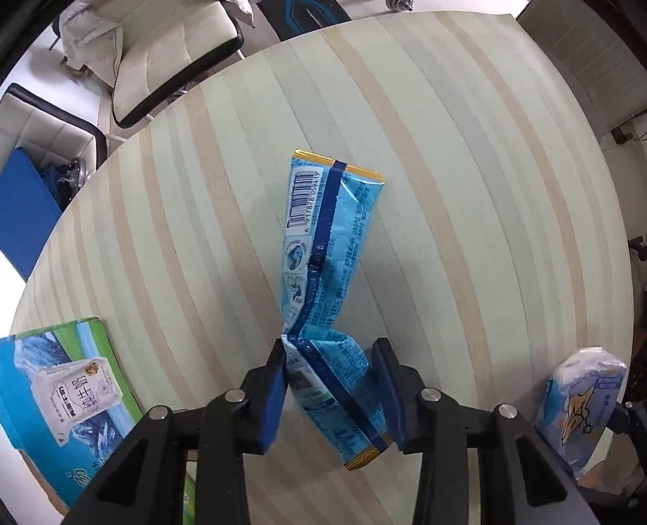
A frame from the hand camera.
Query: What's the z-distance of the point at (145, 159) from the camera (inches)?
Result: 6.1 inches.
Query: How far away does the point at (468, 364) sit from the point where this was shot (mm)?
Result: 130 millimetres.
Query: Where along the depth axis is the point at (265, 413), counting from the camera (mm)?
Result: 62 millimetres.
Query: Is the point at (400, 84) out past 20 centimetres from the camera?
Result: Nope.
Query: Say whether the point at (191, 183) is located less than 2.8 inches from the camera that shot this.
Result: Nope.
